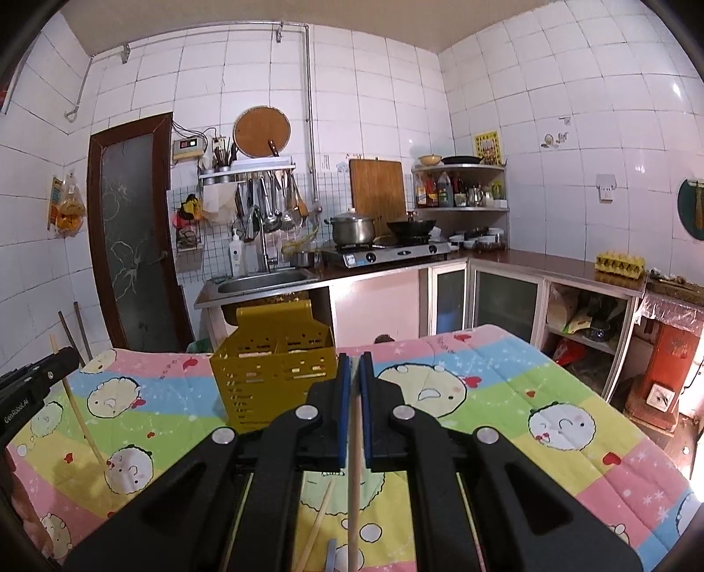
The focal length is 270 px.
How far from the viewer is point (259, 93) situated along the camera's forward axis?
137.4 cm

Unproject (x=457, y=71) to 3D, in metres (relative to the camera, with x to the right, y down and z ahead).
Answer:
(0.956, -1.988, 1.746)

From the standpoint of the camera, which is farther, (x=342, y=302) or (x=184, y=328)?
(x=184, y=328)

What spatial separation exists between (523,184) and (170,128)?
244.6 centimetres

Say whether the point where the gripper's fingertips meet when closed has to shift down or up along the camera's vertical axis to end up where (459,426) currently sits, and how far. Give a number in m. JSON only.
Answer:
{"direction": "down", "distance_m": 0.141}

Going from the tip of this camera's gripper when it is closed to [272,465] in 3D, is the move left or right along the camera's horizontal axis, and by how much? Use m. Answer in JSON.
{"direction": "left", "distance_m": 0.019}

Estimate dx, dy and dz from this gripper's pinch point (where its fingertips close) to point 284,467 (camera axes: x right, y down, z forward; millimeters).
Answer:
(-16, 3, -80)

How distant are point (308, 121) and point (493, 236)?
152.7cm

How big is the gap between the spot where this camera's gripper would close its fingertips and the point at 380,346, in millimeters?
420

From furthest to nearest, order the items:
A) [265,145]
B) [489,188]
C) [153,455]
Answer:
[489,188], [265,145], [153,455]

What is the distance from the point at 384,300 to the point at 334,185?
2.804 feet

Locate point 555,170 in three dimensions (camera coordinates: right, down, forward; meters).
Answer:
(1.372, -0.804, 1.323)

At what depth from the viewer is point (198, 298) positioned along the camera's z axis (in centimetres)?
107.9

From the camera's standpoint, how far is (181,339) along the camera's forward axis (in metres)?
1.493

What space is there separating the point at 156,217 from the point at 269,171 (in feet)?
2.529

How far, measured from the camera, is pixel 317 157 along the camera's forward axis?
164.0 cm

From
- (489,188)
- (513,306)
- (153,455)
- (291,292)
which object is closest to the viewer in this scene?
(153,455)

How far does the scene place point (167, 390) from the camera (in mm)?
395

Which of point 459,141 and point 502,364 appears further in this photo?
point 459,141

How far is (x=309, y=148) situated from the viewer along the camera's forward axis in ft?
5.241

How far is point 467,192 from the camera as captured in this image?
1.795 meters

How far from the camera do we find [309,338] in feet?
1.208

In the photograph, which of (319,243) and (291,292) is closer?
(291,292)

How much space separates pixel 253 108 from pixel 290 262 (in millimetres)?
1067

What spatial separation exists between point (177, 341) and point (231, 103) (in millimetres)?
1593

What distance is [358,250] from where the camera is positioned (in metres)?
1.417

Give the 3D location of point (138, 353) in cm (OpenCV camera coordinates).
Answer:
(-55.7, 16.8, 52.7)
